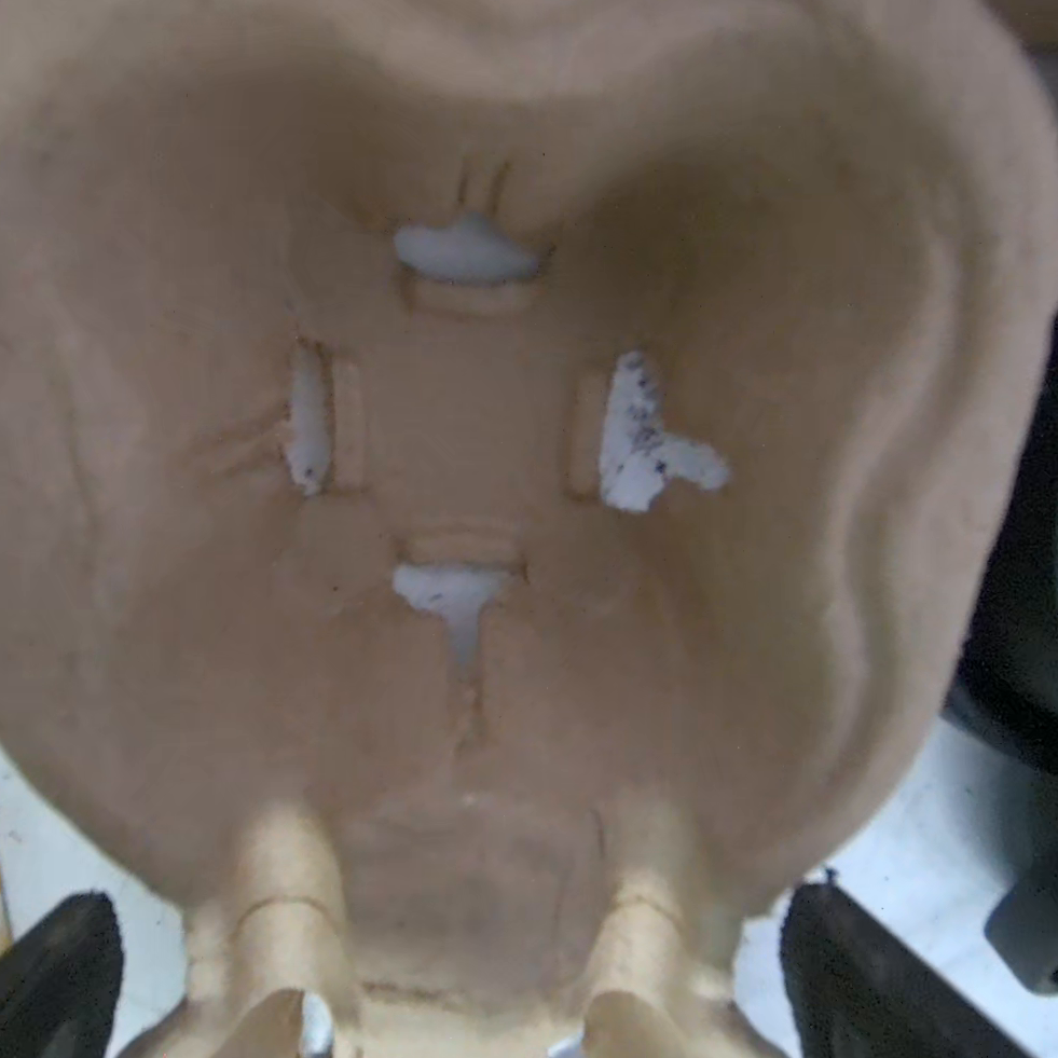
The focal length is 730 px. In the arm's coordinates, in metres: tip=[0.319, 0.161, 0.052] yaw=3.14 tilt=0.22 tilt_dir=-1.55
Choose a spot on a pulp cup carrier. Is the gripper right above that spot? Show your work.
Pulp cup carrier: pixel (486, 421)
Going straight down, the gripper lands at: (435, 926)
Offset right in the picture ≈ 0.008 m
Offset up in the picture ≈ 0.057 m
Picture right, in the arm's axes = (cos(yaw), sin(yaw)) = (cos(3.14), sin(3.14)) = (-1.000, 0.002)
Picture up, in the arm's axes = (-sin(yaw), cos(yaw)) = (-0.002, -1.000)
Move = offset right × picture right + offset up × picture up = 0.008 × (-1.000, 0.002) + 0.057 × (-0.002, -1.000) = (-0.008, -0.057) m
New position = tip + move = (0.319, 0.161) + (-0.008, -0.057) = (0.311, 0.104) m
Distance to move = √((-0.008)² + (-0.057)²) = 0.058 m
Lined up (within 0.02 m)? 0.058 ≥ 0.02, so no
